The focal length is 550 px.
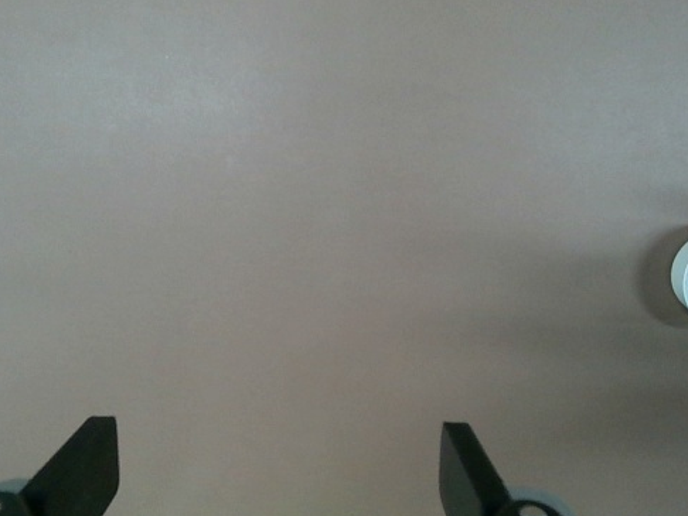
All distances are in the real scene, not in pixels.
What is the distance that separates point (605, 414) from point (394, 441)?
9.90 inches

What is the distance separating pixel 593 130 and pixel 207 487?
62.8 cm

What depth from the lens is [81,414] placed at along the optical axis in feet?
2.22

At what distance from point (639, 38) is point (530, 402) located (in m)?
0.43

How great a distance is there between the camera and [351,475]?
68.5 cm

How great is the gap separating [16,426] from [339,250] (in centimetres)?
47.1

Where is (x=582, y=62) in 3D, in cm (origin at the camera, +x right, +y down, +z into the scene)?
(26.0, -21.4, 60.7)

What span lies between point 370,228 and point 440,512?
365 millimetres

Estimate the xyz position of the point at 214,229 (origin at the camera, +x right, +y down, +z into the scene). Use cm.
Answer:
(-15.3, -3.3, 63.7)

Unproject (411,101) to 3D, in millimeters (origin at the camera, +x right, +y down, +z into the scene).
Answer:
(74, -176, 614)

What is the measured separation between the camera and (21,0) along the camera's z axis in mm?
596

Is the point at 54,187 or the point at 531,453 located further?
the point at 531,453

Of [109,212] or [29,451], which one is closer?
[109,212]

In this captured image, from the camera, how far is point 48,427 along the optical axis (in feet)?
2.23

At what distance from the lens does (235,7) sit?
0.60 metres

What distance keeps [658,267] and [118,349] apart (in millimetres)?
645

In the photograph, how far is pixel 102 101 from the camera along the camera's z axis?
614 millimetres

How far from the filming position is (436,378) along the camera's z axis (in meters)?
0.66

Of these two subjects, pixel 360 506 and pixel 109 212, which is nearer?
pixel 109 212

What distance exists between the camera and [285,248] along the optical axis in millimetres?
641

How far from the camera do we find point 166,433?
2.227 ft
